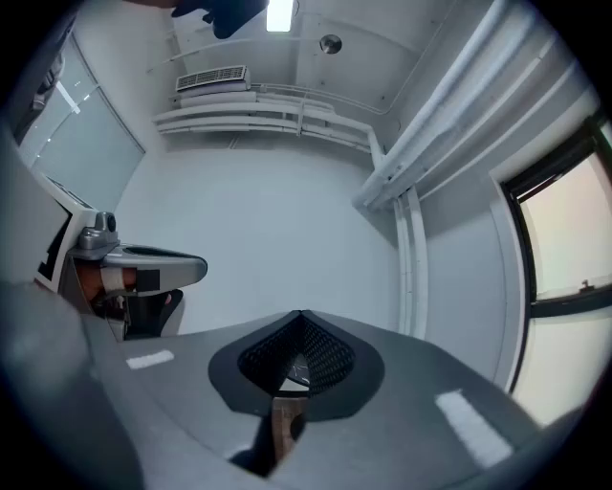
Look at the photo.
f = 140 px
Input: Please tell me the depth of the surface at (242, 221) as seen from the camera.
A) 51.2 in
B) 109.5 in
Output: A
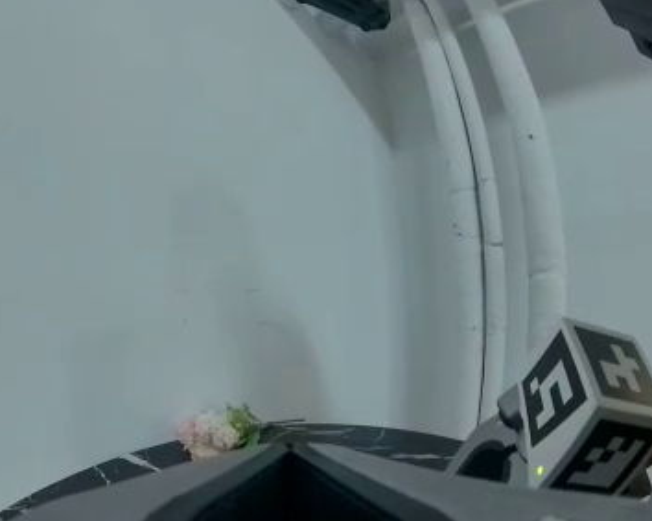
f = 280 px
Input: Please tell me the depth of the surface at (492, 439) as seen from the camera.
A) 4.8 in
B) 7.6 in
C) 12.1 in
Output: B
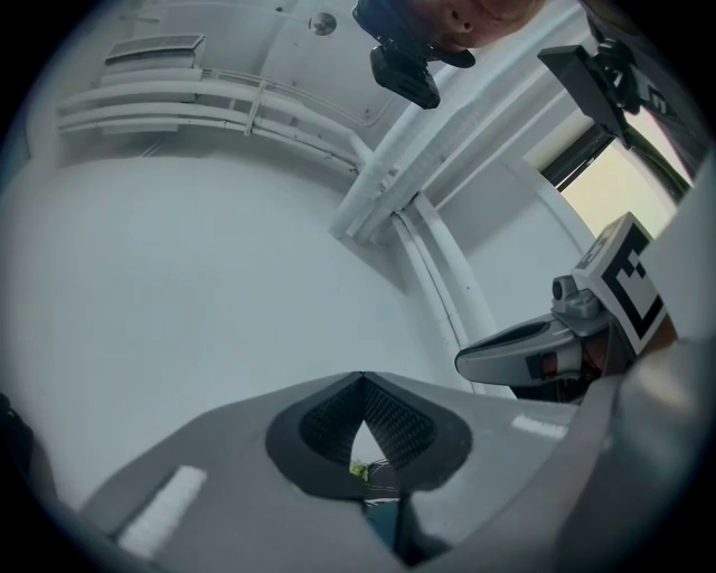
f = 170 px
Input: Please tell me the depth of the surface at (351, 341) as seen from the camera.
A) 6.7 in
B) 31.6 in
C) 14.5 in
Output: B
